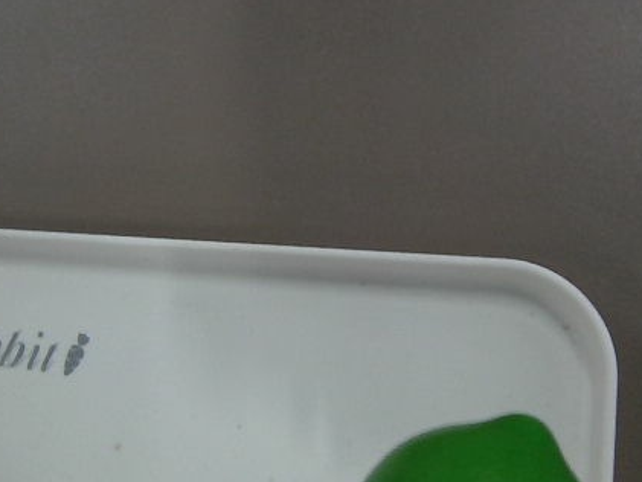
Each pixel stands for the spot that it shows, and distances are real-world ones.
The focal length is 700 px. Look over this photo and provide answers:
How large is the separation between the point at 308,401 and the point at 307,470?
0.076 ft

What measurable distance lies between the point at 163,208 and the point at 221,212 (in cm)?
2.5

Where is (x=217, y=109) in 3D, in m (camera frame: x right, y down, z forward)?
(-0.040, -0.051, 0.278)

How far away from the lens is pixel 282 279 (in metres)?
0.257

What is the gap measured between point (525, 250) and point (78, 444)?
180mm

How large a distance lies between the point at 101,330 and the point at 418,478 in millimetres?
180

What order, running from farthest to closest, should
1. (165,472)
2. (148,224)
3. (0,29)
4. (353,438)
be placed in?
(0,29)
(148,224)
(165,472)
(353,438)

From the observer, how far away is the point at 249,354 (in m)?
0.256

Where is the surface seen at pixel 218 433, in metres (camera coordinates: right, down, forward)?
(-0.036, 0.069, 0.255)

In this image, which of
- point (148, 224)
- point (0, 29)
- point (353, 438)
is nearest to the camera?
point (353, 438)

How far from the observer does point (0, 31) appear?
319 mm

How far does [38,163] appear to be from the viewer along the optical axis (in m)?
0.301

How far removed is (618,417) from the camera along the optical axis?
0.704 ft

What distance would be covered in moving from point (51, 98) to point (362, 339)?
6.66 inches

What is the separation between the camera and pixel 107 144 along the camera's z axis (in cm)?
29.2

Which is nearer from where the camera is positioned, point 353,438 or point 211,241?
point 353,438

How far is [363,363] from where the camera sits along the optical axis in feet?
0.794

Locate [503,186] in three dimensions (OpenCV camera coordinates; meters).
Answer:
(0.063, -0.019, 0.238)

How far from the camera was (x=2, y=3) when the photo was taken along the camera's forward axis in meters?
0.321

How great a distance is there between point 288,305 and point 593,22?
0.145 metres

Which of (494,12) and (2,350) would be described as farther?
(2,350)

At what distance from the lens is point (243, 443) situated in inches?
9.90

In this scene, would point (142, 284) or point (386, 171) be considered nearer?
point (386, 171)
